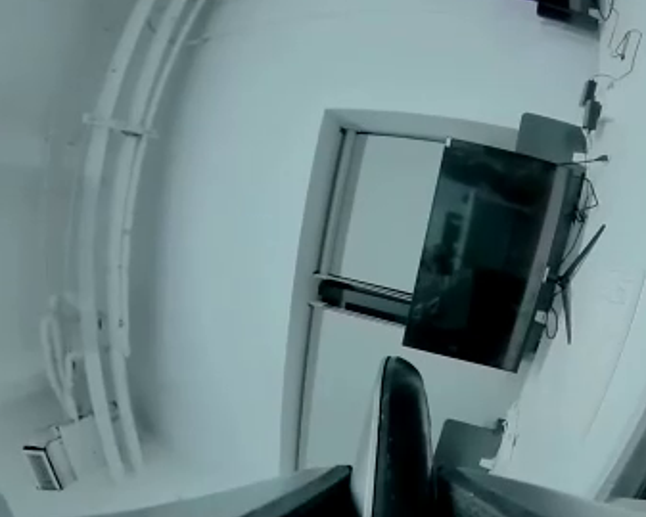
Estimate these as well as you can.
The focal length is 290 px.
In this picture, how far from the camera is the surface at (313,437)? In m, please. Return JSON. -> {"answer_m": 1.454}
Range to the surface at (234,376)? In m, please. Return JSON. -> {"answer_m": 1.488}
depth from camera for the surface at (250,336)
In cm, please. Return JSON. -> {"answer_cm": 142.2}
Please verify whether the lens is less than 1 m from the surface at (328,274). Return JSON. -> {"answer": false}
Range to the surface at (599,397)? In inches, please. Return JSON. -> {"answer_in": 14.1}
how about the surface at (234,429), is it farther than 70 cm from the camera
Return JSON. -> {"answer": true}
